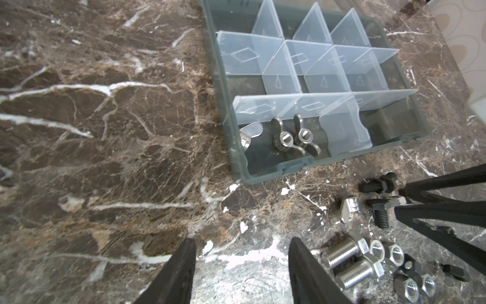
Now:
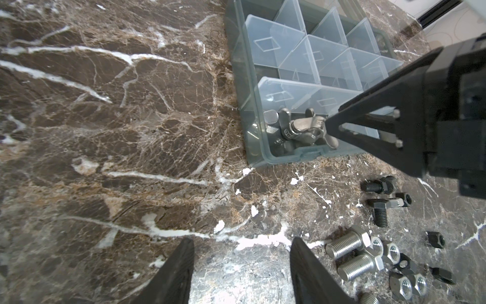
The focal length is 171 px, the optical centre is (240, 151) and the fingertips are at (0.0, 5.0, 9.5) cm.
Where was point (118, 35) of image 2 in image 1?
[95, 67]
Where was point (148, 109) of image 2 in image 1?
[129, 138]
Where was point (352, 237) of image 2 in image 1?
[348, 243]
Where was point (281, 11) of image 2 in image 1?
[259, 16]
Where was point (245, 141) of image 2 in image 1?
[230, 157]
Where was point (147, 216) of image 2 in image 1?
[135, 245]
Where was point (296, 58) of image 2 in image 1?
[279, 63]
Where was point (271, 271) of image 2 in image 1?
[264, 286]
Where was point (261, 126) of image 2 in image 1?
[239, 147]
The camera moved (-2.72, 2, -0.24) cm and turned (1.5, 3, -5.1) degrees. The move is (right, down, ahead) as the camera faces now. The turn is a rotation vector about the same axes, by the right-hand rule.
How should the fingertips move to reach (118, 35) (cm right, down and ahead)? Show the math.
Same point in image 1: (95, 67)
Lens distortion: small
Without the rotation = (95, 67) rotated by (-1.5, -3, 5.1) degrees = (89, 55)
Disparity in x = 89 − 118 = -29 px
Pixels from centre = 89 − 240 = -151 px
Depth = (focal length × move right − pixels from centre × move ahead) / disparity = (171 × (-2.72) − (-151) × (-0.24)) / (-29) = (-465.12 − 36.24) / (-29) = -501.36 / (-29) = 17.3 cm
Right of the camera ≈ -12.4 cm
Down from the camera ≈ -11.0 cm
Offset = (right, down, depth) − fingertips = (-12.4, -11.0, 17.3) − (0.0, 5.0, 9.5) = (-12.4, -16.0, 7.8) cm
Would closing now pinch that exact spot? no
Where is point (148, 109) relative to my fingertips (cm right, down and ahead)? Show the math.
Same point in image 1: (129, 138)
Lens distortion: small
Without the rotation = (129, 138) rotated by (-1.5, -3, 5.1) degrees = (118, 132)
Disparity in x = 118 − 148 = -30 px
Pixels from centre = 118 − 240 = -122 px
Depth = (focal length × move right − pixels from centre × move ahead) / disparity = (171 × (-2.72) − (-122) × (-0.24)) / (-30) = (-465.12 − 29.28) / (-30) = -494.4 / (-30) = 16.5 cm
Right of the camera ≈ -9.0 cm
Down from the camera ≈ -3.8 cm
Offset = (right, down, depth) − fingertips = (-9.0, -3.8, 16.5) − (0.0, 5.0, 9.5) = (-9.0, -8.8, 7.0) cm
Would closing now pinch that exact spot? no
